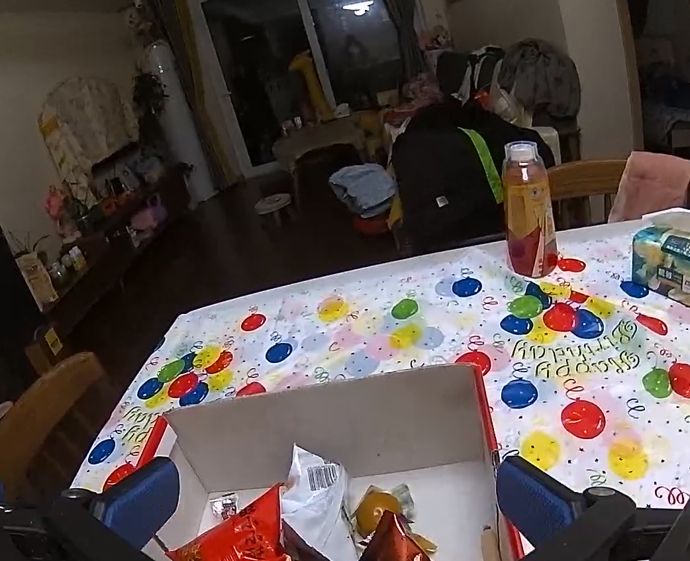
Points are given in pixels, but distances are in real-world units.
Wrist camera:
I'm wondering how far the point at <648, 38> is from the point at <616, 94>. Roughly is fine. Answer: 218cm
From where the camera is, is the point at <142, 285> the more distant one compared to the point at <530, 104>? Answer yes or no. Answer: yes
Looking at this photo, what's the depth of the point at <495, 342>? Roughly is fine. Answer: 57cm
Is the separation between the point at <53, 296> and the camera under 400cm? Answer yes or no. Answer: yes
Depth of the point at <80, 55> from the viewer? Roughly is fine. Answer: 357cm
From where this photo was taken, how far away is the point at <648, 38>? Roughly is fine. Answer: 327cm
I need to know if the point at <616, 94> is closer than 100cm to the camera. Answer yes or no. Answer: no
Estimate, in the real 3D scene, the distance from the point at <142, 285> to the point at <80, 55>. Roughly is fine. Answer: 227cm
